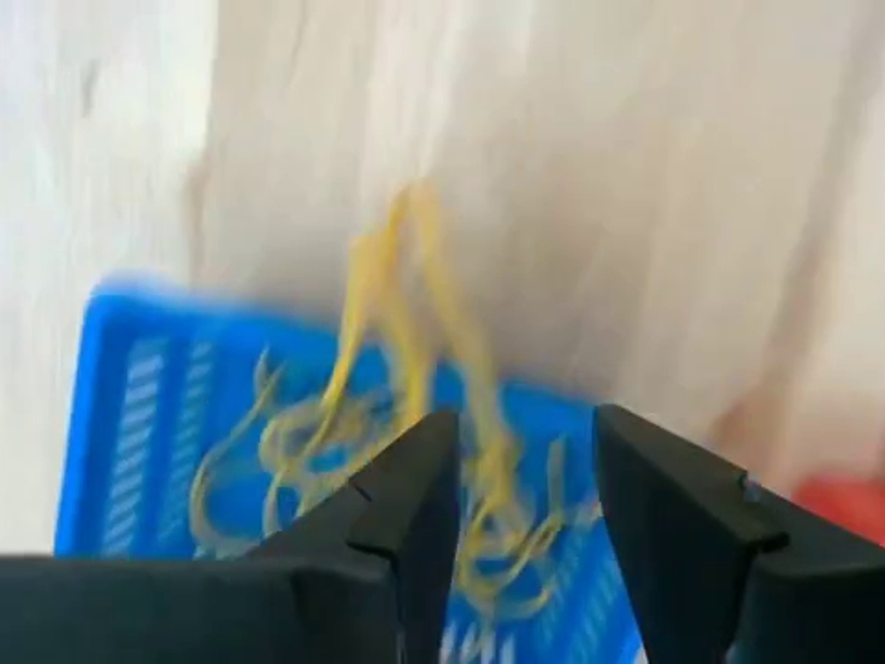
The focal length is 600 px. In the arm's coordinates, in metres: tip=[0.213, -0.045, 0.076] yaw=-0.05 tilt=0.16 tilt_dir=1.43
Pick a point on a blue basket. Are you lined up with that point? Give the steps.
Blue basket: at (141, 390)
Spot straight below the gripper: (499, 346)
Gap right in the image ≈ -0.098 m
Gap up in the image ≈ -0.005 m
Image right, in the arm's axes = (cos(yaw), sin(yaw)) = (cos(-0.05), sin(-0.05)) = (0.999, -0.050)
Image up, in the arm's axes = (-sin(yaw), cos(yaw)) = (0.050, 0.999)
Move = gap right × image right + gap up × image up = -0.098 × (0.999, -0.050) + (-0.005) × (0.050, 0.999) = (-0.098, 0.000) m
Goal = tip + move = (0.213, -0.045) + (-0.098, 0.000) = (0.115, -0.045) m
Length of the move = √((-0.098)² + 0.000²) = 0.098 m
Lined up (within 0.02 m)? 0.098 ≥ 0.02, so no
